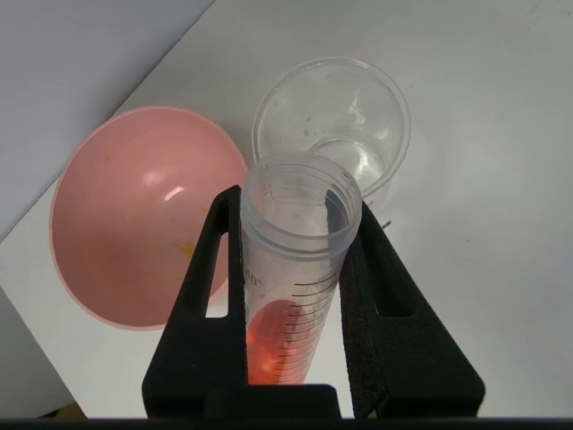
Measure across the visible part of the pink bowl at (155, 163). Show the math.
Physical size ≈ 14.7 cm
Edge pixels: (82, 306), (189, 111)
Apparent size = √((189 − 82)² + (306 − 111)²) = 222 px
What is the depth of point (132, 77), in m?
0.349
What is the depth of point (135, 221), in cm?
31.2
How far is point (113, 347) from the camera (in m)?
0.326
